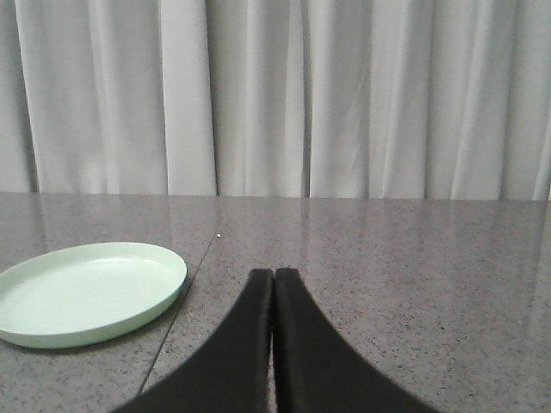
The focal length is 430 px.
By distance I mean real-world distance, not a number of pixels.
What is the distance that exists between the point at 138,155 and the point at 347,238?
1.382ft

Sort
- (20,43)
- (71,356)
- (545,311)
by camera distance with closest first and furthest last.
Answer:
(71,356)
(545,311)
(20,43)

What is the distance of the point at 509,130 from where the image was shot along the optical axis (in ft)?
2.477

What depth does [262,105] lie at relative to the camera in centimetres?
75.2

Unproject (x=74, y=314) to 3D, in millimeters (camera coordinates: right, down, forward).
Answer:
(-184, 112, 393)

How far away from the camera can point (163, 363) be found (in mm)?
330

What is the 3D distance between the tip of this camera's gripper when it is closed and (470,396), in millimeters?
248

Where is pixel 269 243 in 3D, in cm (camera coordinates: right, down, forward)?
(-0.7, 6.8, 56.6)

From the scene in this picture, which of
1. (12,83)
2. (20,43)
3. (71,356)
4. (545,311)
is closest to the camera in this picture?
(71,356)

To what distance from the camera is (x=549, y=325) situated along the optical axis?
380 millimetres

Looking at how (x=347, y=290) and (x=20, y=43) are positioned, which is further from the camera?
(x=20, y=43)

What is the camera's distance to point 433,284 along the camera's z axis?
1.499 feet

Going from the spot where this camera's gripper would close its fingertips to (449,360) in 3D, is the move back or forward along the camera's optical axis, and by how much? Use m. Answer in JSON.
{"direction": "forward", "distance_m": 0.213}

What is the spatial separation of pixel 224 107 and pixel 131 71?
16.8 cm

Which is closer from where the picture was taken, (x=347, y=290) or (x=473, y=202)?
(x=347, y=290)

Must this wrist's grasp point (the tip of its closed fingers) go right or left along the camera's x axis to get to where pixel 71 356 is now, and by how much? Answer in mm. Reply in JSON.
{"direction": "left", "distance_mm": 160}

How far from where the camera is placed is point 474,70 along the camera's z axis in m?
0.713

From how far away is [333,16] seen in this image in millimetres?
704

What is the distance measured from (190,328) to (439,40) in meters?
0.619

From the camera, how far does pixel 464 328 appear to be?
0.376 m

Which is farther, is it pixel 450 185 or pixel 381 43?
pixel 450 185

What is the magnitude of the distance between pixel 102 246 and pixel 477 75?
24.86 inches

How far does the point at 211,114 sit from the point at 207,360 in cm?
70.8

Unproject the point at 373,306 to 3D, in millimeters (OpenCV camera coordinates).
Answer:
(94, 110, 409)

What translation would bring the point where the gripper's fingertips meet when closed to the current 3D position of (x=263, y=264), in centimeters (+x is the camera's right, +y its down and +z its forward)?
(-1.4, 5.5, 38.1)

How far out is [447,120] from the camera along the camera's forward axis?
0.761 m

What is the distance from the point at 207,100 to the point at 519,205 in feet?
1.870
